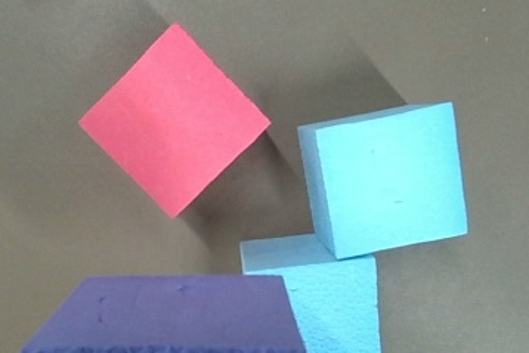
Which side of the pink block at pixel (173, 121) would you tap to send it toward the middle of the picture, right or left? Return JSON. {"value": "left"}
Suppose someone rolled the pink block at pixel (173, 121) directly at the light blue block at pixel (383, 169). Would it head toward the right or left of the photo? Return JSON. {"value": "right"}
